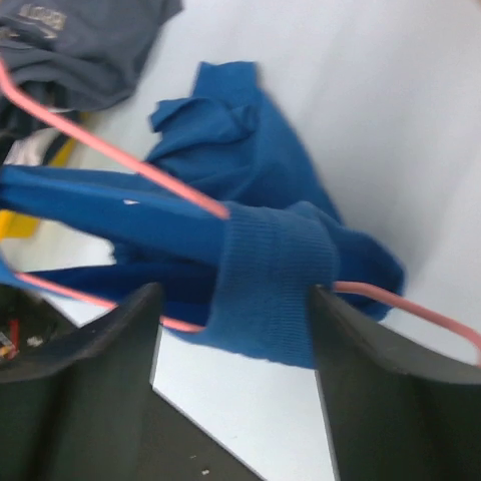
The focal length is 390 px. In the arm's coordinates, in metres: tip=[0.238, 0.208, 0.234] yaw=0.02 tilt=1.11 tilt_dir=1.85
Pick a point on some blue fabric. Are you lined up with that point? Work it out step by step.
Blue fabric: pixel (235, 276)
Spot straight below the gripper: (250, 288)
Offset right in the image ≈ -0.004 m
Offset up in the image ≈ 0.005 m
Image right, in the arm's axes = (cos(yaw), sin(yaw)) = (cos(0.02), sin(0.02)) = (1.000, 0.020)
Image up, in the arm's axes = (-sin(yaw), cos(yaw)) = (-0.020, 1.000)
Move = offset right × image right + offset up × image up = -0.004 × (1.000, 0.020) + 0.005 × (-0.020, 1.000) = (-0.004, 0.005) m
New position = tip + move = (0.238, 0.208) + (-0.004, 0.005) = (0.234, 0.213) m
Length of the move = √((-0.004)² + 0.005²) = 0.006 m
Lined up (within 0.02 m)? 0.006 < 0.02, so yes
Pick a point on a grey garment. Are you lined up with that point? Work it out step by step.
Grey garment: pixel (84, 49)
Spot straight below the gripper: (250, 288)
Offset right in the image ≈ -0.251 m
Offset up in the image ≈ 0.269 m
Image right, in the arm's axes = (cos(yaw), sin(yaw)) = (cos(0.02), sin(0.02)) = (1.000, 0.020)
Image up, in the arm's axes = (-sin(yaw), cos(yaw)) = (-0.020, 1.000)
Move = offset right × image right + offset up × image up = -0.251 × (1.000, 0.020) + 0.269 × (-0.020, 1.000) = (-0.256, 0.264) m
New position = tip + move = (0.238, 0.208) + (-0.256, 0.264) = (-0.018, 0.472) m
Length of the move = √((-0.256)² + 0.264²) = 0.368 m
Lined up (within 0.02 m)? 0.368 ≥ 0.02, so no
